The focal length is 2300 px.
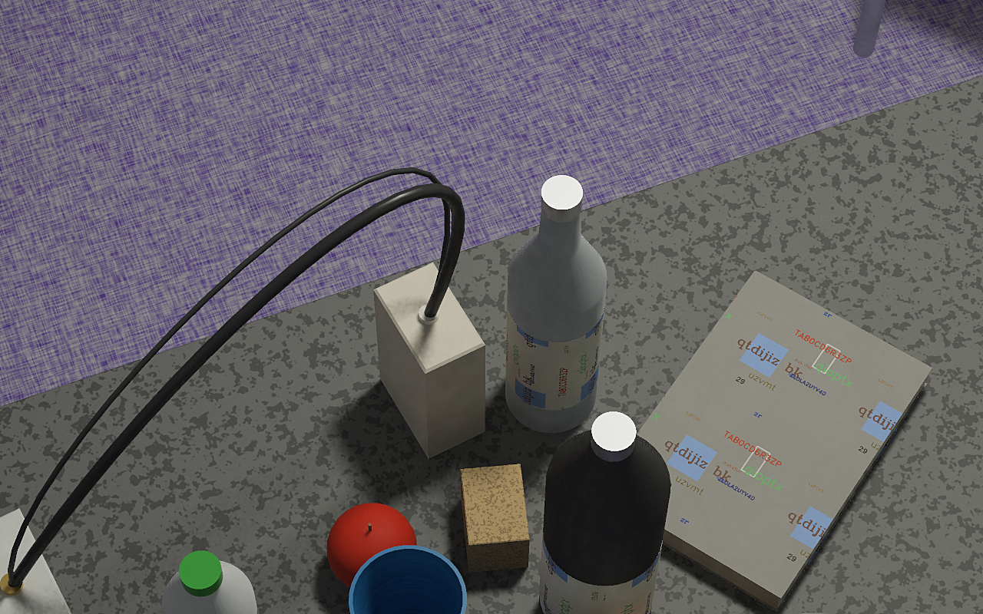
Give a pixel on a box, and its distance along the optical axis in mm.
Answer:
(494, 518), 1797 mm

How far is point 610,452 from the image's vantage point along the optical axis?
60.62 inches

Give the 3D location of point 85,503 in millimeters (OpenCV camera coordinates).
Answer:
(-329, 160, 1860)

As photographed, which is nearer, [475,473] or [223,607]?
[223,607]

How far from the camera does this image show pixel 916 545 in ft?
6.052

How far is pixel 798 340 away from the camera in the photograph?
1909 mm

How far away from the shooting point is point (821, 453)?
1855mm

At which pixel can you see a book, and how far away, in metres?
(775,435), 1.863 metres

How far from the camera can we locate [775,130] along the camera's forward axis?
3.039 metres

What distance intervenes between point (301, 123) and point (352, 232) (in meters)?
1.486

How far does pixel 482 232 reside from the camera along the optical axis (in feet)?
9.694

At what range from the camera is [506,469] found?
5.967ft

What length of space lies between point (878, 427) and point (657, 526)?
1.079 feet

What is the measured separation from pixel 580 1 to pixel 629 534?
1662mm

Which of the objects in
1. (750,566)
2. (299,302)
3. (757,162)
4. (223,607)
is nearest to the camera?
(223,607)

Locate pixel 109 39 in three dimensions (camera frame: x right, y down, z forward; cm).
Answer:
(-51.8, -36.3, 311.1)

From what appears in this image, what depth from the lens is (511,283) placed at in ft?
5.730

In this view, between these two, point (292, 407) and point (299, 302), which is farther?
point (299, 302)

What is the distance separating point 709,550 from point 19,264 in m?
1.380
